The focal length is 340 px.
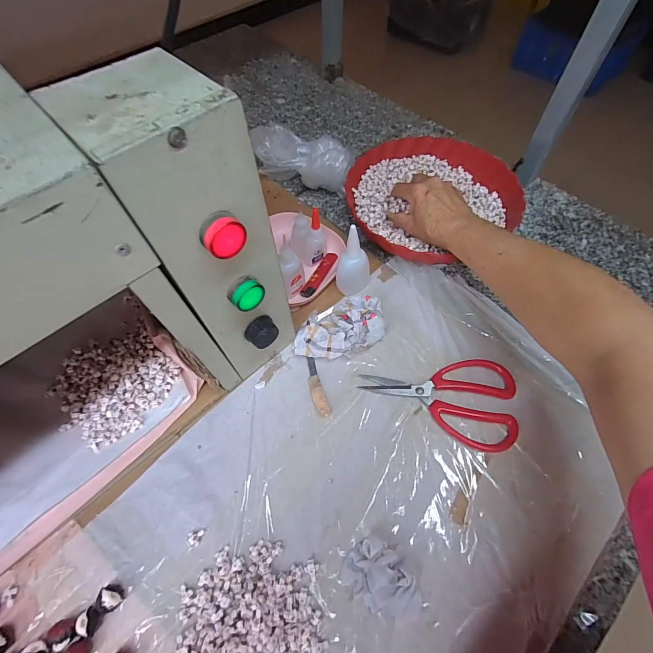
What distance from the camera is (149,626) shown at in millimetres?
293

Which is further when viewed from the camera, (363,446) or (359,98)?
(359,98)

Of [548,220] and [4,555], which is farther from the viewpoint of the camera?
[548,220]

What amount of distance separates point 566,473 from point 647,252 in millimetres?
359

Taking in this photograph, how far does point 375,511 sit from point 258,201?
29.3 cm

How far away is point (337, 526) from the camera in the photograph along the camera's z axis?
1.062 ft

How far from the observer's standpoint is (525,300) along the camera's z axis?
306 millimetres

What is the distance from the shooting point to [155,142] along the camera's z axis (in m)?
0.168

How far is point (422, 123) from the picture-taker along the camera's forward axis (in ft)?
2.157

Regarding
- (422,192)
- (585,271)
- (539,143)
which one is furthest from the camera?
(539,143)

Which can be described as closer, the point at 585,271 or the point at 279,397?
the point at 585,271

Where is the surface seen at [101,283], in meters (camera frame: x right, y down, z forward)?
(-0.129, -0.024, 0.197)

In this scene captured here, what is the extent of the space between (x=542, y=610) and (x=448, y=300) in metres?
0.318

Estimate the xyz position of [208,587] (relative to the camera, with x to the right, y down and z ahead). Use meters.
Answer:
(-0.103, 0.228, 0.300)

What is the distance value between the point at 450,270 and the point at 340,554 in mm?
370

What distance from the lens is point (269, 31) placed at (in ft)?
2.891

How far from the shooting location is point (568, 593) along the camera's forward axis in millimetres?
293

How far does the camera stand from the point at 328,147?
53.1 centimetres

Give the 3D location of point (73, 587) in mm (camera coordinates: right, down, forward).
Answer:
(-229, 236, 311)

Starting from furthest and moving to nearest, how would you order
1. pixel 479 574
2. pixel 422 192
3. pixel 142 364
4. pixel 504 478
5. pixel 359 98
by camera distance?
pixel 359 98 > pixel 422 192 > pixel 142 364 > pixel 504 478 > pixel 479 574

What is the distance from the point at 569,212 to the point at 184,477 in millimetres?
639

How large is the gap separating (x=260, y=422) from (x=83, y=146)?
0.950 feet

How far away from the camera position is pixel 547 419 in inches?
14.46
